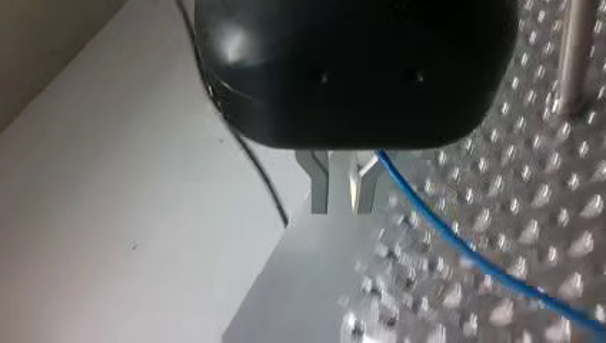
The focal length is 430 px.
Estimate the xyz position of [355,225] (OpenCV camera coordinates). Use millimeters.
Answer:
(24, 21, 225)

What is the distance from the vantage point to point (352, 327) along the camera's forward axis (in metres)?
0.194

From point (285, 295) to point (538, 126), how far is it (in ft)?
0.505

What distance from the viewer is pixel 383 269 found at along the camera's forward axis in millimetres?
205

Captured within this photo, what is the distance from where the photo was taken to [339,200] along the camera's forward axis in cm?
23.7

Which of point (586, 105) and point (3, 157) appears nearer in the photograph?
point (586, 105)

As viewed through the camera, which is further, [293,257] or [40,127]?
[40,127]

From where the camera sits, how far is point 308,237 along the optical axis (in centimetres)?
23.0

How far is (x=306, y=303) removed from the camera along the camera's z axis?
0.684 ft

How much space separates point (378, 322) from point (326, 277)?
0.111 feet

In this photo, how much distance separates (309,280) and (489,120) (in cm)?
12.8

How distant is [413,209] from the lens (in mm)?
218

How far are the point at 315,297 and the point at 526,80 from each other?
0.166 meters

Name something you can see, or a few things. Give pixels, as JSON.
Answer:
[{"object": "blue cable", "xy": [462, 247]}]

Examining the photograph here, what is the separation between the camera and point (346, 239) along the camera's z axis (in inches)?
8.73

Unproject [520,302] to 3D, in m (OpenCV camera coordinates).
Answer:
(0.086, 0.047, 0.176)

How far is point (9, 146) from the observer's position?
57.8 centimetres
